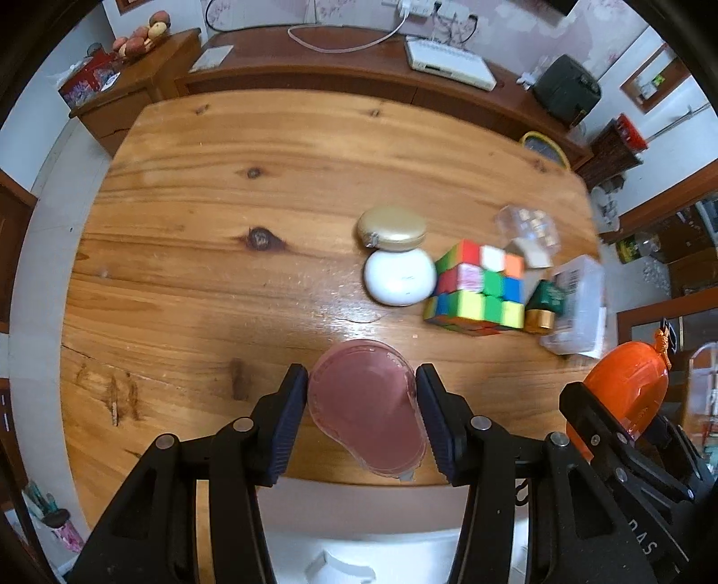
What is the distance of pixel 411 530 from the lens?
0.176 m

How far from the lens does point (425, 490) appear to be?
18.6cm

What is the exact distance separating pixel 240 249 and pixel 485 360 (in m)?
0.223

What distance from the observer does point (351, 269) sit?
21.2 centimetres

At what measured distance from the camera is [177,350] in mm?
180

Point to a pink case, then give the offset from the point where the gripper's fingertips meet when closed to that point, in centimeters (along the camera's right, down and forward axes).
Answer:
(366,413), offset (0.3, 1.0, -2.7)

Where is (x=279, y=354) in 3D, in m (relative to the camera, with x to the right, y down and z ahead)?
(-0.059, 0.039, 0.193)

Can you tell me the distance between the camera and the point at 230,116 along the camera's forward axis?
22.4 cm

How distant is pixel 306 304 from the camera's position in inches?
7.96

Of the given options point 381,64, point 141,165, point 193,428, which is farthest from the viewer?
point 381,64

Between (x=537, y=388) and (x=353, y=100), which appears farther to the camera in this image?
(x=353, y=100)

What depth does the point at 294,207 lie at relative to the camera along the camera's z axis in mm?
215

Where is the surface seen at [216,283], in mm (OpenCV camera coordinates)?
(-113, -14, 194)

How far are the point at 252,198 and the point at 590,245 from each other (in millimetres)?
406

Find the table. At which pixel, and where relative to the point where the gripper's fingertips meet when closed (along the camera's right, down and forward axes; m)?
(216, 189), offset (-0.128, -0.134, 0.077)

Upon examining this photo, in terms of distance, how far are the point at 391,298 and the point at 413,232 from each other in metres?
0.050

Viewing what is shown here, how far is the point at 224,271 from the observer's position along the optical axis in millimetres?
197

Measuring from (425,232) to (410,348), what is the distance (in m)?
0.088

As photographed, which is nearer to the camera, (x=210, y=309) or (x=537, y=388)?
(x=210, y=309)

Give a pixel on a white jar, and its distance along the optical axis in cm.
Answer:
(400, 276), 19.3 cm
